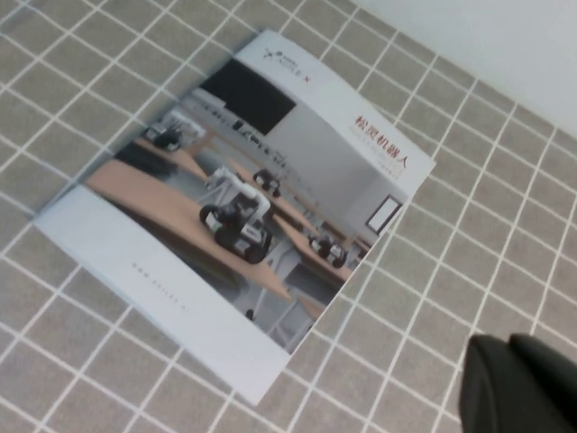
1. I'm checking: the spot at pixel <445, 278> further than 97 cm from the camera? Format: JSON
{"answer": false}
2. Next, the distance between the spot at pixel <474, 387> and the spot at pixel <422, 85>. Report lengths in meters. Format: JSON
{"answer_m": 0.505}
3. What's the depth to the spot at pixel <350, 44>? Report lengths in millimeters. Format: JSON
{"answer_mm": 569}
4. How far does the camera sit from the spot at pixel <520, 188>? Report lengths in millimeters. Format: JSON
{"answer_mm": 545}
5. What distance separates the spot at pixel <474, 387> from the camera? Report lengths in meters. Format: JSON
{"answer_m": 0.110}
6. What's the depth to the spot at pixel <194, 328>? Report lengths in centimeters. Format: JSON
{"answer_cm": 40.5}
